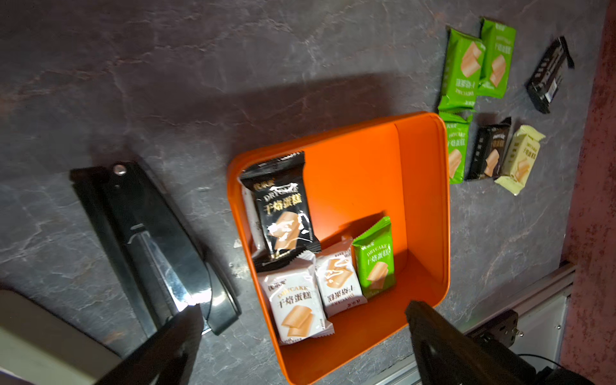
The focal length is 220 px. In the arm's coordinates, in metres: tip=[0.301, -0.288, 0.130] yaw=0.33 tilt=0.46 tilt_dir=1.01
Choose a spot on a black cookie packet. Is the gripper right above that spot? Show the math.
Black cookie packet: at (274, 178)
Spot straight below the gripper: (267, 239)
Offset right in the image ≈ 0.007 m
Offset up in the image ≈ 0.045 m
Image right, in the arm's axes = (cos(yaw), sin(yaw)) = (cos(0.33), sin(0.33)) = (0.946, 0.324)
Image up, in the arm's axes = (-sin(yaw), cos(yaw)) = (-0.324, 0.946)
Move = offset right · image right + offset up · image up = 0.007 · (0.946, 0.324) + 0.045 · (-0.324, 0.946) = (-0.008, 0.045) m
Target = tip + move = (0.301, -0.288) + (-0.008, 0.045) = (0.293, -0.243) m
Length of the move = √((-0.008)² + 0.045²) = 0.046 m
Lined up (within 0.02 m)? 0.046 ≥ 0.02, so no
